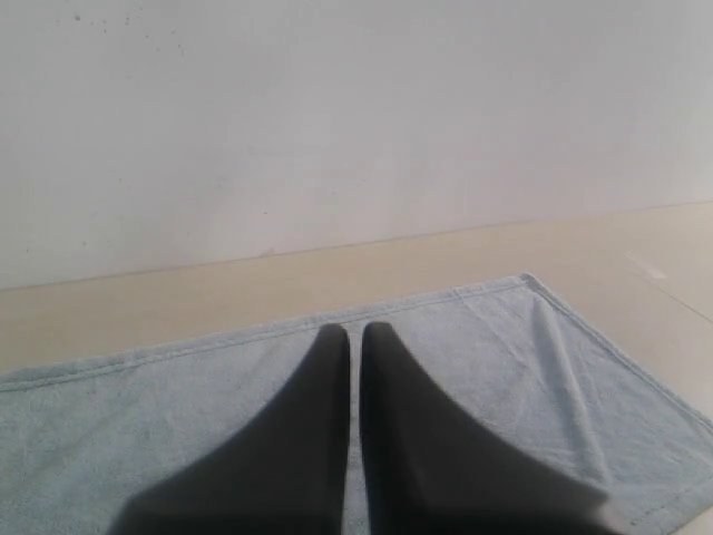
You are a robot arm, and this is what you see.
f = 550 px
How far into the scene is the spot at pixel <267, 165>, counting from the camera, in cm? Roughly 65 centimetres from the viewpoint.
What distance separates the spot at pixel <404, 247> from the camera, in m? 0.82 metres or so.
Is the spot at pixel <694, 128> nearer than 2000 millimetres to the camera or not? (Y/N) Y
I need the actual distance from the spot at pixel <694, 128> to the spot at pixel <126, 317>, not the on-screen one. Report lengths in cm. Around 108 centimetres, point to point.
